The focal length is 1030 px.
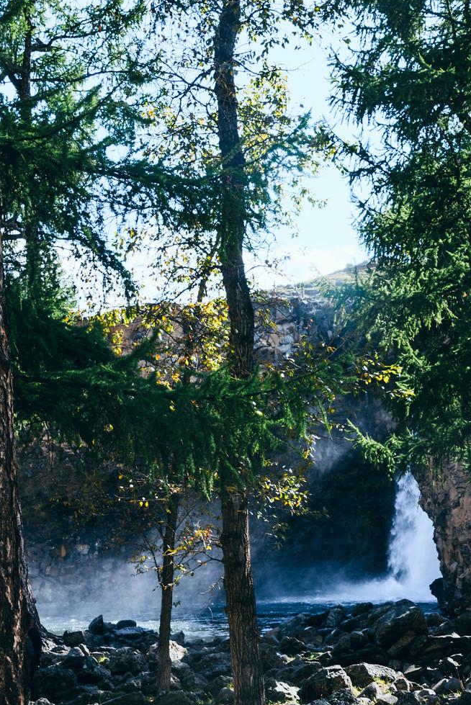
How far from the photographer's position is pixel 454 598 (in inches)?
1135

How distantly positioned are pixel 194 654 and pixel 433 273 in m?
11.3

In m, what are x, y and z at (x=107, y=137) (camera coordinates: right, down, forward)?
(-1.08, -1.82, 8.81)

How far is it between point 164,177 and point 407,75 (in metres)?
6.76

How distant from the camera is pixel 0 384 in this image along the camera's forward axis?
7.41 m

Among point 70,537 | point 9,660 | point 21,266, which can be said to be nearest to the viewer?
point 9,660

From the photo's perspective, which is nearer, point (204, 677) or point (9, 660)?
point (9, 660)

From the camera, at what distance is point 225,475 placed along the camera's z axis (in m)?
9.45

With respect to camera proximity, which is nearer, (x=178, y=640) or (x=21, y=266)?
(x=21, y=266)

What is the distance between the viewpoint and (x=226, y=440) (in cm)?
836

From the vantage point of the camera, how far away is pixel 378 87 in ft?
47.6

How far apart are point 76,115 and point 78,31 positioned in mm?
2802

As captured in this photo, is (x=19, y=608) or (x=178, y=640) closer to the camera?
(x=19, y=608)

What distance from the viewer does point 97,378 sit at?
814 centimetres

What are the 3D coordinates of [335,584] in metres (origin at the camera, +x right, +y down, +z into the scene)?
(4.41, 10.10, 45.07)

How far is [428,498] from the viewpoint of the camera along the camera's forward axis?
2984 centimetres

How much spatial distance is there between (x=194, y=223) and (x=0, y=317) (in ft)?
7.82

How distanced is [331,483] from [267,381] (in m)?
38.2

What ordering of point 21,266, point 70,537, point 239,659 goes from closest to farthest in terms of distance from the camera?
1. point 21,266
2. point 239,659
3. point 70,537

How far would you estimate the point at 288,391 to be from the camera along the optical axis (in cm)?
861

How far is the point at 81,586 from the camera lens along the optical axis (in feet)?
164

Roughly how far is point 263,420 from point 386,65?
8.47 m

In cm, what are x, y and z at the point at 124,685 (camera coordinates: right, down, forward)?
(-191, 582, 1845)
